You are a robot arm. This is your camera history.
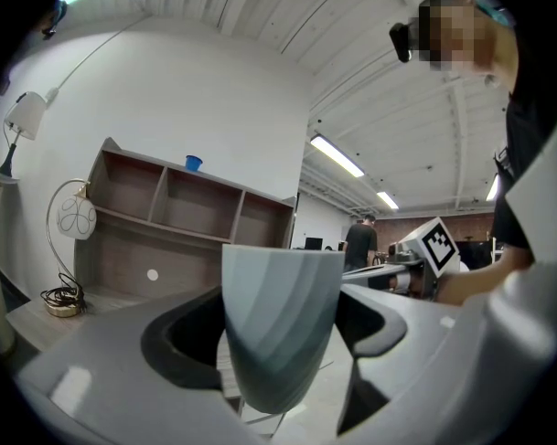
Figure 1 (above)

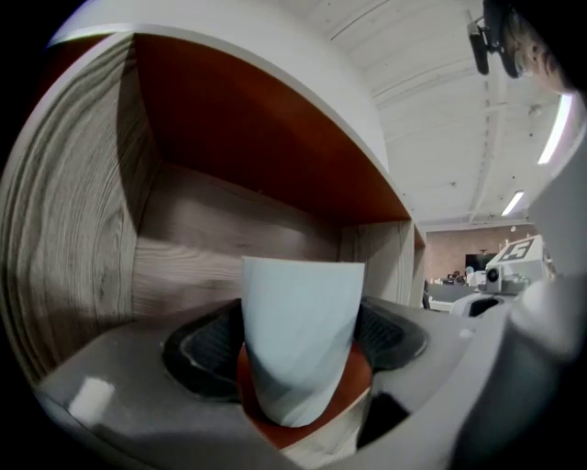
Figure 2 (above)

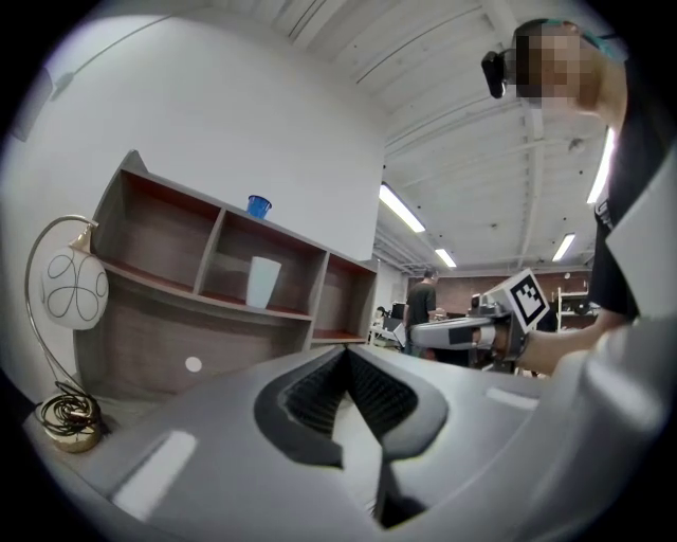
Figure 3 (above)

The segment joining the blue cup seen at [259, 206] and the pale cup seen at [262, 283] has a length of 21.2 centimetres.
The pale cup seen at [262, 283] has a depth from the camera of 36.9 centimetres.
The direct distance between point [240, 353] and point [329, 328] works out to 34.5 centimetres.
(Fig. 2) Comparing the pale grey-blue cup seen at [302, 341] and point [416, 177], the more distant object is point [416, 177].
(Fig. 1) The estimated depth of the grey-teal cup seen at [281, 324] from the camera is 7.2 centimetres.
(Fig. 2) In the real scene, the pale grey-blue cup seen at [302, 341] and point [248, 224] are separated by 13.6 centimetres, point to point.
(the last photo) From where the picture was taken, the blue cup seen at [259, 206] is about 39.7 centimetres away.
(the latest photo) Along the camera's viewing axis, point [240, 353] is 41.9 centimetres out.
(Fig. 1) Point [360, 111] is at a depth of 140.7 centimetres.
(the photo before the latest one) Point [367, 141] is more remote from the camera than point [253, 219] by 25.4 centimetres.
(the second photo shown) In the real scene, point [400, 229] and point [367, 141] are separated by 42.6 centimetres, point to point.
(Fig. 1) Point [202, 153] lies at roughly 57.6 centimetres from the camera.
